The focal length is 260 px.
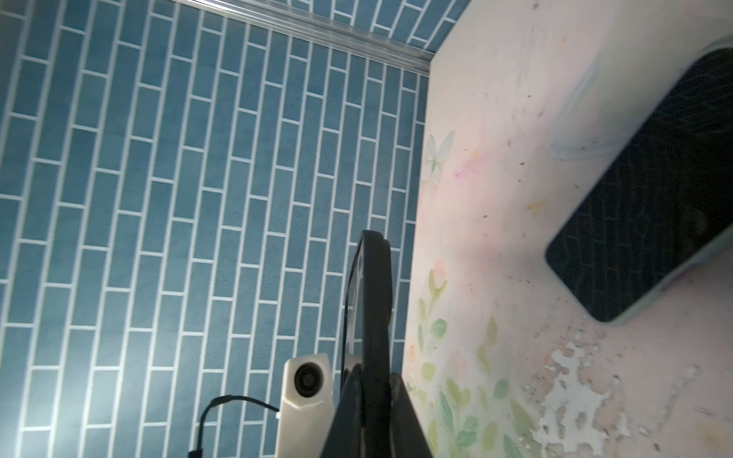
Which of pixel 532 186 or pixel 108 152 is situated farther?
pixel 108 152

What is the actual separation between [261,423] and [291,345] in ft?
0.479

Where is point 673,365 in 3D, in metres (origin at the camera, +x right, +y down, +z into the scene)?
(0.171, 0.067, 0.146)

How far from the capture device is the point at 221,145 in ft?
1.607

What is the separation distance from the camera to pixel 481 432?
0.939ft

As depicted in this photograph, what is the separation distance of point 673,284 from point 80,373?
2.435 ft

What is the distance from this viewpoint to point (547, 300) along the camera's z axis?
228mm

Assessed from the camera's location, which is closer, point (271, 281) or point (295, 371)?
point (295, 371)

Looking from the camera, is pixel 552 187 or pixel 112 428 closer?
pixel 552 187

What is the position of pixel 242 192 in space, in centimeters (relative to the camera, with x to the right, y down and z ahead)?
(-25.0, -8.5, 49.7)

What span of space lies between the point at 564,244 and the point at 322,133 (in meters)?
0.471

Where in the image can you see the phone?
(367, 285)

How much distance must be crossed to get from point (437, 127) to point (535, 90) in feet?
0.724

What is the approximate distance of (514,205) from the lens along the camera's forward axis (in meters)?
0.277

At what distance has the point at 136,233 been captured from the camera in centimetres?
45.2

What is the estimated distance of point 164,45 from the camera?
18.56 inches

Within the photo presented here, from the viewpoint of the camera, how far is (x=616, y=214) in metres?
0.173

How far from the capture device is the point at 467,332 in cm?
33.0
